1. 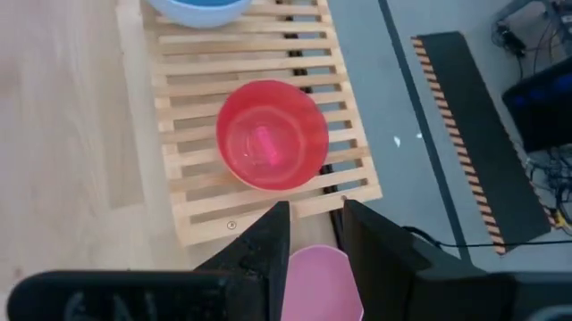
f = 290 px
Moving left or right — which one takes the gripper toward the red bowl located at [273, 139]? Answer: left
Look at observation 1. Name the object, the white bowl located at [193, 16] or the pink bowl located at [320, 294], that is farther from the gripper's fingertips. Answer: the pink bowl
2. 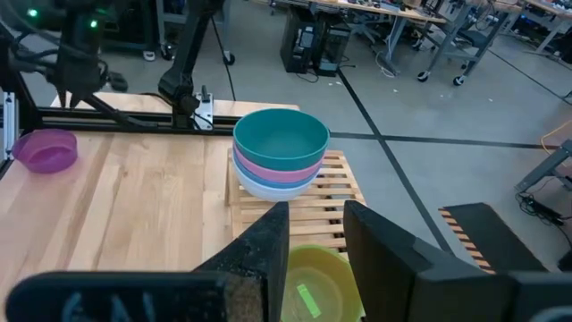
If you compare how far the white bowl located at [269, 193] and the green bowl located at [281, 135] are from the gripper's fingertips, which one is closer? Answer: the white bowl
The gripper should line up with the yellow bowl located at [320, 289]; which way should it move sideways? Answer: right
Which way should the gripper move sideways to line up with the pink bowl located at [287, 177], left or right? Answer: left
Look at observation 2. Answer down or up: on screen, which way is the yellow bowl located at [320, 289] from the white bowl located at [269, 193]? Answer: down
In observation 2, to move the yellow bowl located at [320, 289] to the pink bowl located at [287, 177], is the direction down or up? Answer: up
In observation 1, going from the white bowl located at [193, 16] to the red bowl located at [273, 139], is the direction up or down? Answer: down
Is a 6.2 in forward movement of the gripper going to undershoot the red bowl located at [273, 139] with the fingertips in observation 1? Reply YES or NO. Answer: YES
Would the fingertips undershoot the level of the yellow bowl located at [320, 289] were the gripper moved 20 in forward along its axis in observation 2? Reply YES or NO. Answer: NO
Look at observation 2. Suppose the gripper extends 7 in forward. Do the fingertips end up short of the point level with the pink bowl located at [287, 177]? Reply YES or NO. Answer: YES
